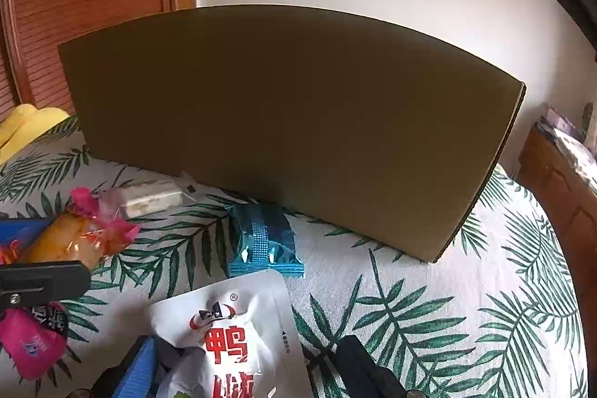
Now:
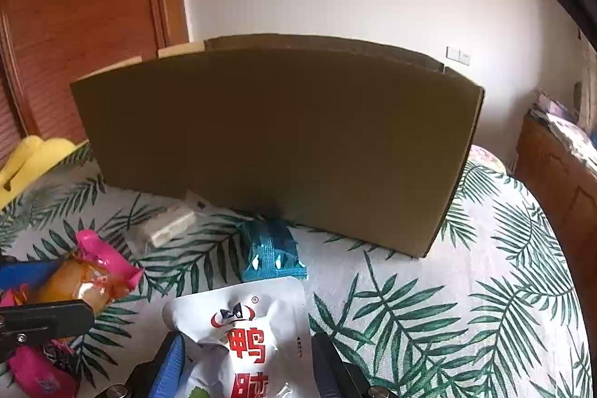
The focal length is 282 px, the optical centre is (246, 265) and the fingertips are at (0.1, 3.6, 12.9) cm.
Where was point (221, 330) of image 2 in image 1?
[199, 332]
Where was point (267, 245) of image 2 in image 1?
[260, 234]
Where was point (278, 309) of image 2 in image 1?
[259, 304]
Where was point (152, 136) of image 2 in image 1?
[141, 103]
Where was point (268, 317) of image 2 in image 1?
[249, 314]
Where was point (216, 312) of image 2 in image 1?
[195, 313]
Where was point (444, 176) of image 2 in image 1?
[470, 176]
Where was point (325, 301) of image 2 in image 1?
[323, 305]
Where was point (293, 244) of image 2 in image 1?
[290, 235]
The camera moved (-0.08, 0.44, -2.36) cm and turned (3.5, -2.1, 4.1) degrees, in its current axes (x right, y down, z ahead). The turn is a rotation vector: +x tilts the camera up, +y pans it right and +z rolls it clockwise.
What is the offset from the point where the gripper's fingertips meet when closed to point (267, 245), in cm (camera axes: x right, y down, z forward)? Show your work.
Same point in image 1: (260, 234)
Lens distortion: small
With the camera's turn undone = (260, 234) rotated by (-3.5, 2.1, -4.1) degrees = (269, 250)
Shift in y = 250 - 245 = 5 px, too small to triangulate
Depth ≈ 16.0 cm
Right of the camera = (x - centre x) · depth / focal length = (267 - 246) · 16.0 / 282 = 1.2 cm
Down from the camera = (y - centre y) · depth / focal length = (245 - 265) · 16.0 / 282 = -1.1 cm
Offset = (right, down, depth) - fingertips = (1.2, -1.1, 16.0) - (0.1, 3.6, 12.9) = (1.1, -4.7, 3.1) cm
Would the fingertips close on that exact spot? no
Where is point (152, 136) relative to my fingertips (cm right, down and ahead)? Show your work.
Same point in image 1: (141, 103)
Lens distortion: too large to triangulate
Depth ≈ 18.8 cm
Right of the camera ≈ -7.1 cm
Down from the camera ≈ -9.7 cm
Offset = (right, down, depth) - fingertips = (-7.1, -9.7, 18.8) - (0.1, 3.6, 12.9) = (-7.2, -13.3, 5.9) cm
Would the fingertips close on that exact spot? no
